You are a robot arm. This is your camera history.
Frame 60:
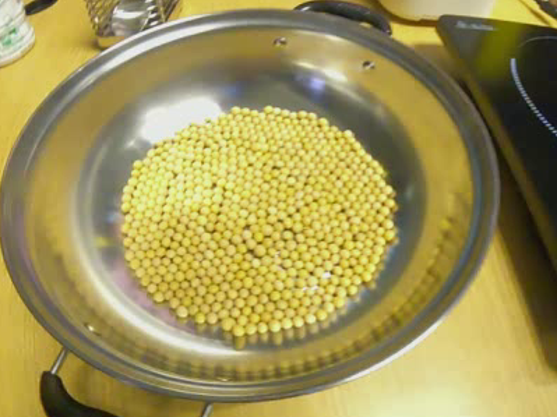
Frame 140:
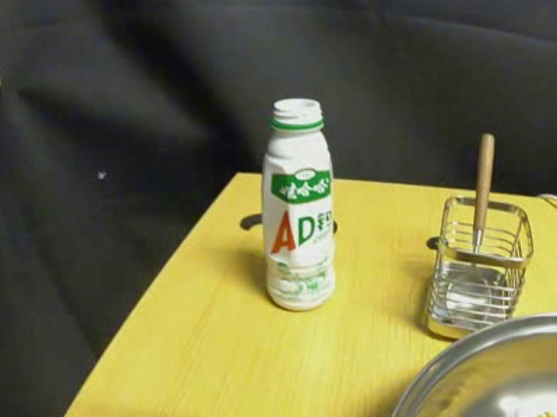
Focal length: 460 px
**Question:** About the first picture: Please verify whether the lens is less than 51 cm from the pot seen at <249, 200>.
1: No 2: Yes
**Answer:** 2

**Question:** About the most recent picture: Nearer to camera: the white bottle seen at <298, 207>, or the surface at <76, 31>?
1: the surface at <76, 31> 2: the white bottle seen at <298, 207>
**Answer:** 2

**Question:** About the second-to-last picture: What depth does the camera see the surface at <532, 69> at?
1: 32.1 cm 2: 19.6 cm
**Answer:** 1

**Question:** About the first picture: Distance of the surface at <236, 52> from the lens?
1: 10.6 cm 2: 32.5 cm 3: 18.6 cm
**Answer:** 2

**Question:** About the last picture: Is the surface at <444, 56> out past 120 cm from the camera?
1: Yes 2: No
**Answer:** 2

